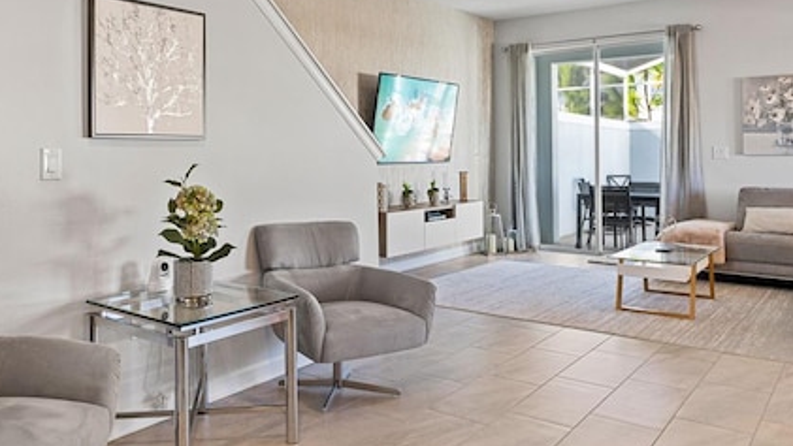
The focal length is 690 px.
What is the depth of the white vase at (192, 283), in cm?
285.9
